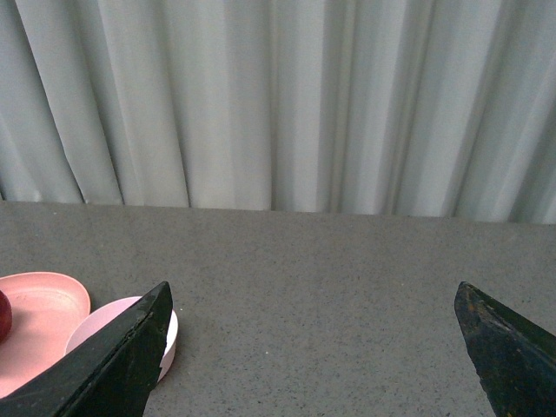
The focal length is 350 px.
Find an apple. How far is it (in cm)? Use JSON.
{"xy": [4, 303], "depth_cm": 43.2}
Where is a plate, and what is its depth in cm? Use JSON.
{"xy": [50, 303], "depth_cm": 49.0}
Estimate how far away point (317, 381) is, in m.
0.39
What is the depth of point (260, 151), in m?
0.66
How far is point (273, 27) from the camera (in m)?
0.57
